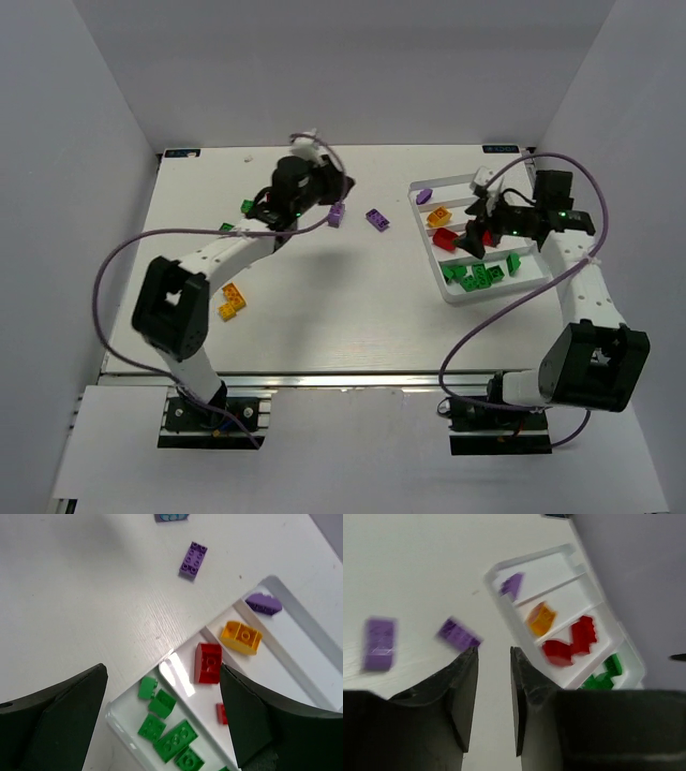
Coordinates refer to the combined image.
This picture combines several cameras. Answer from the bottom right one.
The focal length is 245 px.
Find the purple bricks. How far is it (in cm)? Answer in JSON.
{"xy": [459, 634], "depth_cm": 36.2}
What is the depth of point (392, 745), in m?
0.05
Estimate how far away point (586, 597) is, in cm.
59.7
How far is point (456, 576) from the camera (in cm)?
41.7
